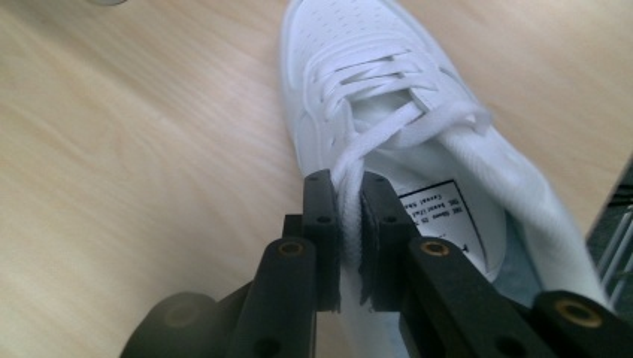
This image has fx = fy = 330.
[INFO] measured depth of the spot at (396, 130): 125 millimetres
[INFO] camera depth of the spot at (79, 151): 222 millimetres
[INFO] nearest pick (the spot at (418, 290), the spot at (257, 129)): the spot at (418, 290)
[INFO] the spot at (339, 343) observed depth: 216 millimetres
